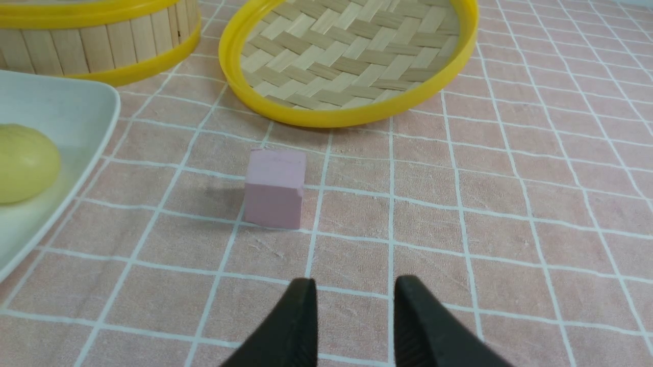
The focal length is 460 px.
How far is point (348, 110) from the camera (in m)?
0.343
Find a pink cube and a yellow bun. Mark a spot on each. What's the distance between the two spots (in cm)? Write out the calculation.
Pink cube: pixel (275, 187), depth ≈ 26.5 cm
Yellow bun: pixel (25, 162), depth ≈ 25.8 cm
Difference in the image plane ≈ 13.8 cm
Depth difference = 26.5 − 25.8 = 0.7 cm
Total distance = √(difference in the image plane² + depth difference²) = √(13.8² + 0.7²) = 13.8 cm
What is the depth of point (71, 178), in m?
0.288
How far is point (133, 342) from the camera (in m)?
0.224
